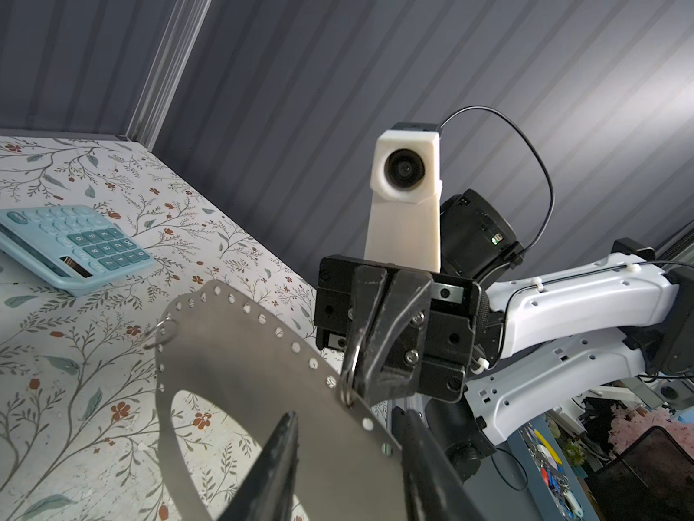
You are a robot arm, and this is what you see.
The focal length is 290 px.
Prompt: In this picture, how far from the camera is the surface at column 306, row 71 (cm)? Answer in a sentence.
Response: The z-distance from the camera to the surface at column 306, row 71 is 58.3 cm.

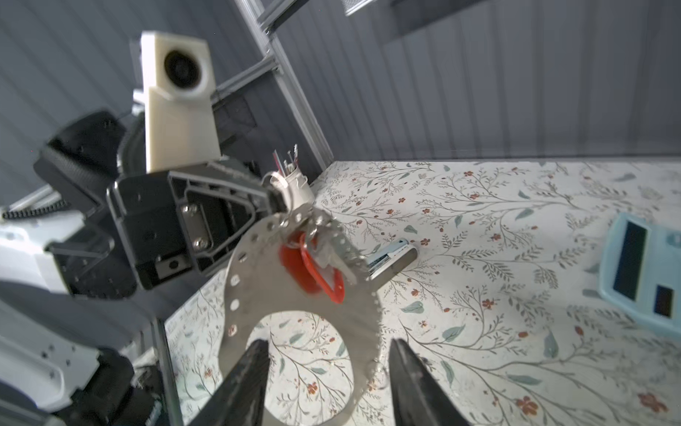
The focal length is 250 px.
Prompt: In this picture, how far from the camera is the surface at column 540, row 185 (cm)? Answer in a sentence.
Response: The z-distance from the camera to the surface at column 540, row 185 is 43.8 cm.

